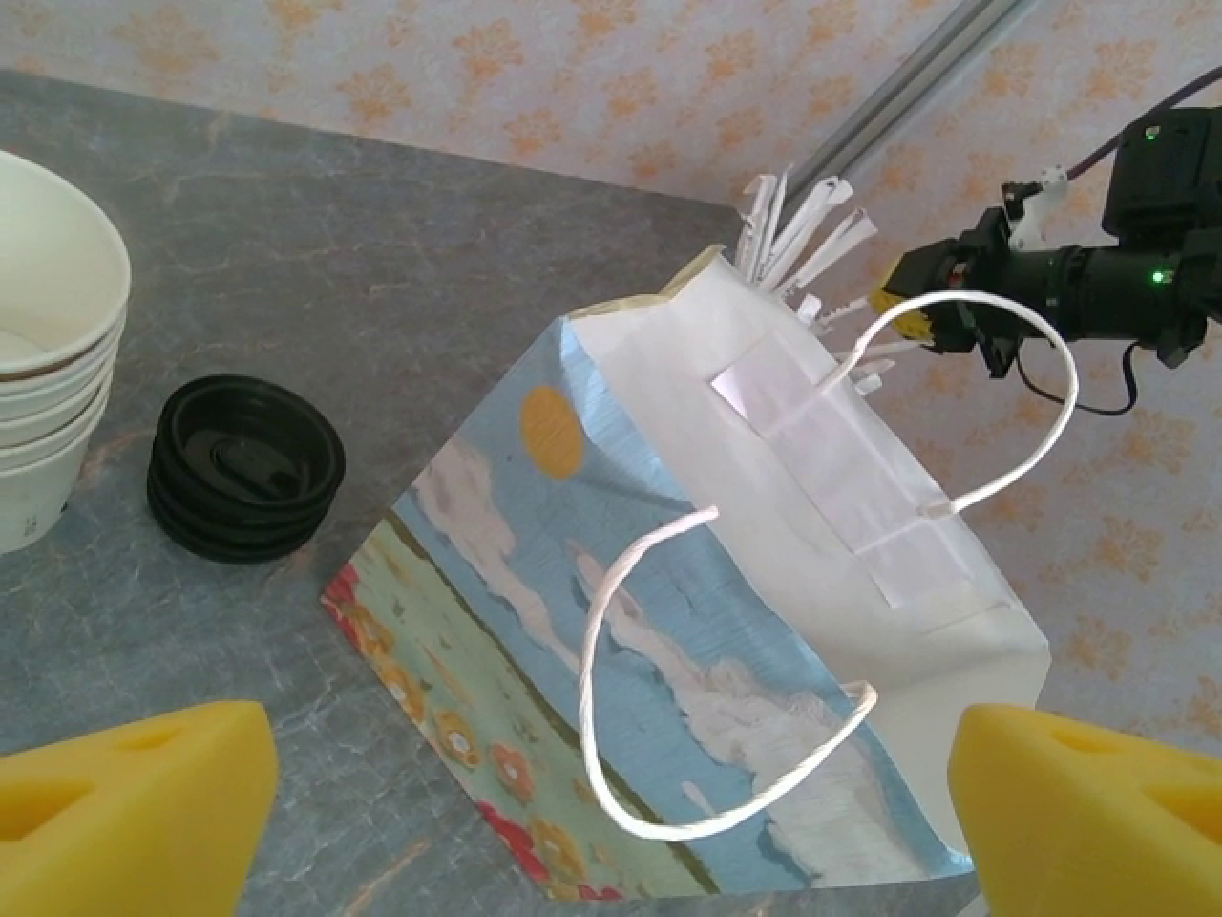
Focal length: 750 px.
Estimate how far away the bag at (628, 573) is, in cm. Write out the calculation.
True size ≈ 29.0 cm
Edge pixels: (361, 547), (1026, 613)
Size in the image = √((1026 - 361)² + (613 - 547)²) = 668 px
Distance from the camera = focal length × true size / size in the image = 750 × 29.0 / 668 = 32.6 cm
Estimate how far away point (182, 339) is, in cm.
44.2
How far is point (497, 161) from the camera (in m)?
0.681
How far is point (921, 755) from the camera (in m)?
0.275
